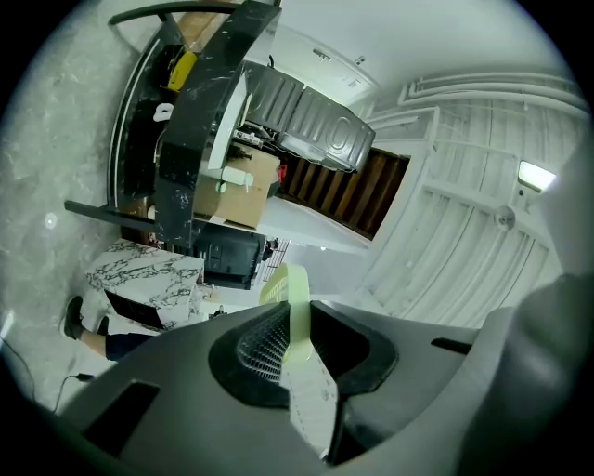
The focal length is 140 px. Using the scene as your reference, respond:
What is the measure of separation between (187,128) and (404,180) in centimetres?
215.5

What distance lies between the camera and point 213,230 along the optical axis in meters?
1.36

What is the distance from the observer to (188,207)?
1.394 feet

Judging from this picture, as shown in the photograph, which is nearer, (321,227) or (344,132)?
(344,132)

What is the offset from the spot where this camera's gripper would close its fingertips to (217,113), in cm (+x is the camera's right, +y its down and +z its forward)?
(-26.6, -44.6, 22.3)

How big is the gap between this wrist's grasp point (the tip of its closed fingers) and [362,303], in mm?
2106

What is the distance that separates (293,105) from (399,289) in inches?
93.26

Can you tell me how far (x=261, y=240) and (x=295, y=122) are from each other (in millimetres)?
1252

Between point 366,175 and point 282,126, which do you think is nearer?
point 282,126

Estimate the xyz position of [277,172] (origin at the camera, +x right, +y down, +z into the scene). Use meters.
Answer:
(-0.177, -0.565, 1.194)

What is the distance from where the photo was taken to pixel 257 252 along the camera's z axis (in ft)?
5.20

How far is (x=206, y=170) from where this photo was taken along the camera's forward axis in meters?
0.46

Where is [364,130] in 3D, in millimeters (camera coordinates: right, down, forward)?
(681, -1071, 1164)

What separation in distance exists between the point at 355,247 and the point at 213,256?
1754 millimetres

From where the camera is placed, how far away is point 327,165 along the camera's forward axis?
5.300ft

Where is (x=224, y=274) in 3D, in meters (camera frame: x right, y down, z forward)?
(-0.990, 0.531, 1.732)

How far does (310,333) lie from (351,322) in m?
0.04

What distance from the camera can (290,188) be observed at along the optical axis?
9.426 feet

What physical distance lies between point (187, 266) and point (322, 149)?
5.028 ft

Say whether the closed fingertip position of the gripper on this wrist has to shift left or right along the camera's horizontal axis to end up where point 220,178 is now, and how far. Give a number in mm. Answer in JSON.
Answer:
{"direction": "left", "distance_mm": 480}

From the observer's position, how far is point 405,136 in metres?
1.60

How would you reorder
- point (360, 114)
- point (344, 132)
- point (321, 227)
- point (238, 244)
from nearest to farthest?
1. point (344, 132)
2. point (238, 244)
3. point (321, 227)
4. point (360, 114)

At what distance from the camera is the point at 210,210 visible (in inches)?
28.42

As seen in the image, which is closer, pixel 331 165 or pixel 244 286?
pixel 331 165

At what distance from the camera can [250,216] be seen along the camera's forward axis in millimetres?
1024

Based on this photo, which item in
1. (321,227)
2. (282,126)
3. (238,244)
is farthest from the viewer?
(321,227)

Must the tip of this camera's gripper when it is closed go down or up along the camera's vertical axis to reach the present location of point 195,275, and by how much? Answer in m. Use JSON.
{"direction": "down", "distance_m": 0.243}
